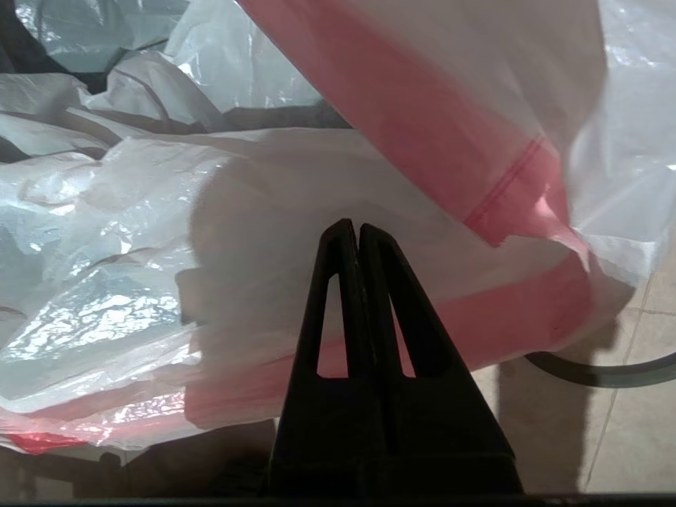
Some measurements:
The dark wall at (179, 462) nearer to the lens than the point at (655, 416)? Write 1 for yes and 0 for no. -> 0
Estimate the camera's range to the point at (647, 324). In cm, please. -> 46.1cm.
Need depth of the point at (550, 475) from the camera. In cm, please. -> 53.7cm.
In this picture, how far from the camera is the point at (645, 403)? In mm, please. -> 489mm.
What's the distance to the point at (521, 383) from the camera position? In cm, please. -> 50.2cm.
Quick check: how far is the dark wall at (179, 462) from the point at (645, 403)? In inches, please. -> 22.8in.
